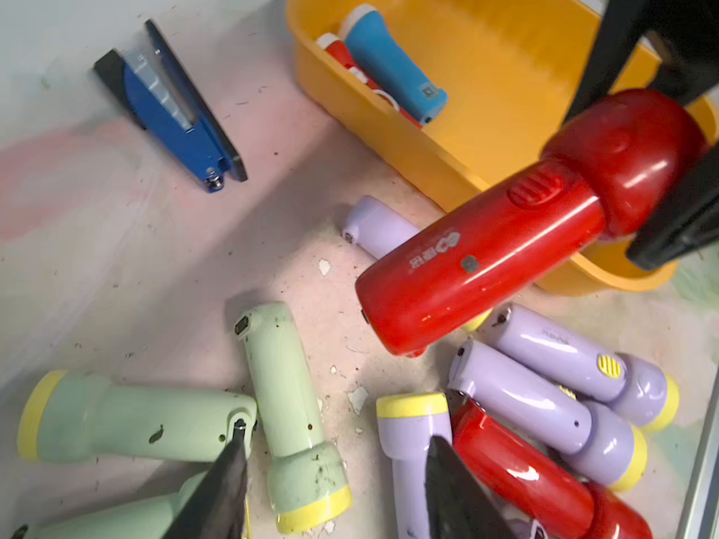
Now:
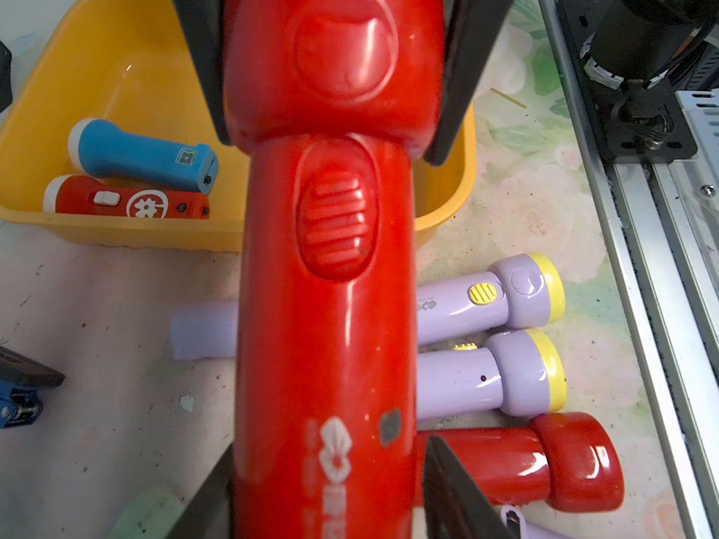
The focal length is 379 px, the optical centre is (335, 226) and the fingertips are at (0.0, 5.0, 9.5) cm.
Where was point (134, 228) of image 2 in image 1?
[378, 110]
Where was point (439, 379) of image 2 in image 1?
[539, 396]
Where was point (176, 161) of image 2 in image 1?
[419, 88]
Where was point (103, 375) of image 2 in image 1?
[273, 201]
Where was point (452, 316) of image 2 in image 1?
[573, 362]
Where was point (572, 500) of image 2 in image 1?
out of view
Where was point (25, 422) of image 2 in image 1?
[209, 188]
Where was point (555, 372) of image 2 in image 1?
[637, 463]
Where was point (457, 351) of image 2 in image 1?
[560, 390]
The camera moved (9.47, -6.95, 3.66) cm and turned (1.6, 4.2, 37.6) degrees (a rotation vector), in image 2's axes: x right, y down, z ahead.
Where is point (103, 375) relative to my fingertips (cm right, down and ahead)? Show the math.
Match in image 1: (273, 201)
Lens distortion: small
Without the rotation = (273, 201) rotated by (-1.6, -4.2, -37.6) degrees = (247, 263)
Disparity in x = 247 - 103 = 144 px
Pixels from centre = 247 - 335 = -88 px
Depth = (focal length · move right - pixels from centre · move ahead) / disparity = (379 · 9.47 - (-88) · 3.66) / 144 = (3589.13 - (-322.08)) / 144 = 3911.21 / 144 = 27.2 cm
Right of the camera ≈ -16.6 cm
Down from the camera ≈ 9.9 cm
From the fingertips = (right, down, depth) - fingertips = (-16.6, 9.9, 27.2) - (0.0, 5.0, 9.5) = (-16.6, 4.9, 17.7) cm
Would the fingertips close on that exact spot? no
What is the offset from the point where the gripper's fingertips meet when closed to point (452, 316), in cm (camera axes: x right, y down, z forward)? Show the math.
Match in image 1: (573, 362)
Lens distortion: small
Without the rotation = (573, 362) rotated by (-1.6, -4.2, -37.6) degrees = (573, 208)
Disparity in x = 573 - 452 = 121 px
Pixels from centre = 573 - 335 = 238 px
Depth = (focal length · move right - pixels from centre · move ahead) / disparity = (379 · 9.47 - 238 · 3.66) / 121 = (3589.13 - 871.08) / 121 = 2718.05 / 121 = 22.5 cm
Right of the camera ≈ 7.0 cm
Down from the camera ≈ 5.0 cm
From the fingertips = (right, down, depth) - fingertips = (7.0, 5.0, 22.5) - (0.0, 5.0, 9.5) = (7.0, 0.0, 13.0) cm
Would the fingertips close on that exact spot? no
